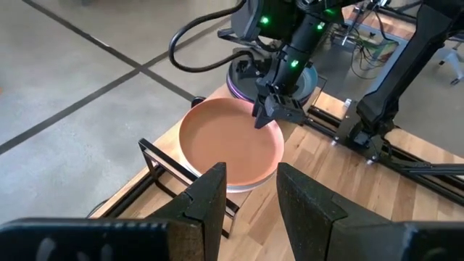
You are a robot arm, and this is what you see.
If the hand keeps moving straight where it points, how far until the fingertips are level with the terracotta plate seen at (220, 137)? ~31.0 cm.
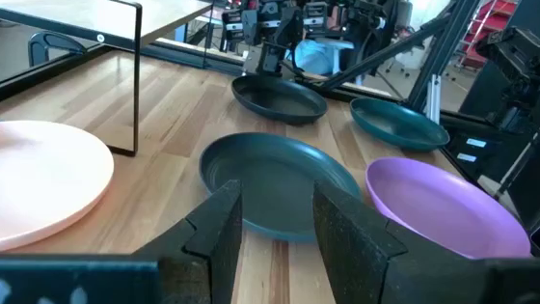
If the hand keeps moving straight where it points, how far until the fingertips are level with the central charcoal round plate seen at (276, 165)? ~30.3 cm.
